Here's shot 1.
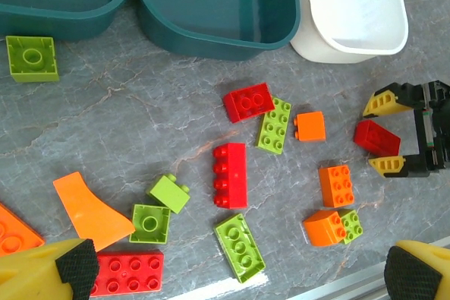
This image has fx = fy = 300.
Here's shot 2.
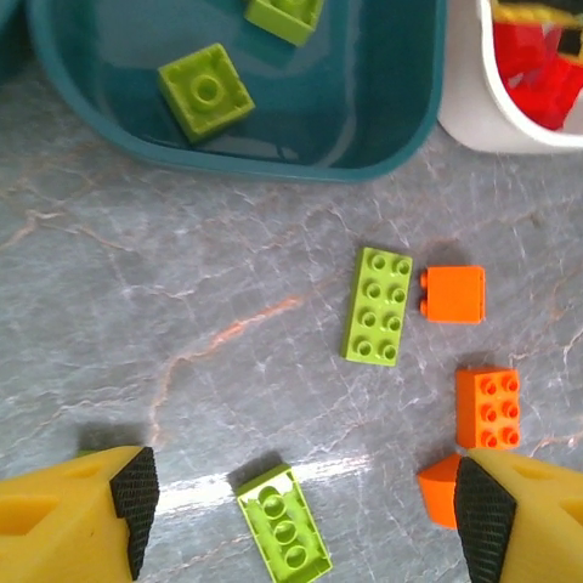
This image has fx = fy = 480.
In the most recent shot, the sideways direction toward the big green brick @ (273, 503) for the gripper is left.
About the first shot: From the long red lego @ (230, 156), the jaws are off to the right as seen in the photo.
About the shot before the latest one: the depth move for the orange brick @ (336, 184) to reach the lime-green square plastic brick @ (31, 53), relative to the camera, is closer
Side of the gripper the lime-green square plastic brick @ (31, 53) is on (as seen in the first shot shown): left
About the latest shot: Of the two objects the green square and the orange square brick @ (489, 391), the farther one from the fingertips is the orange square brick.
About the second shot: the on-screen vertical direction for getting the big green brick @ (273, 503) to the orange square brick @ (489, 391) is up
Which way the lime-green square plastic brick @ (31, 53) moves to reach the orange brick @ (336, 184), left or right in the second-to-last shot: right.
